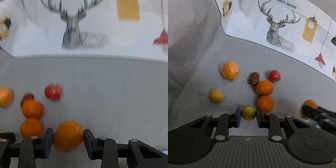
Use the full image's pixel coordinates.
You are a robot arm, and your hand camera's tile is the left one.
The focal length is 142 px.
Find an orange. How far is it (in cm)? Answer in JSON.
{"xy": [68, 135], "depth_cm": 13.6}
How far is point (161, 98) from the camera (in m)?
0.22
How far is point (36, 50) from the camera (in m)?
0.36
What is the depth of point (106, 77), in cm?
27.0
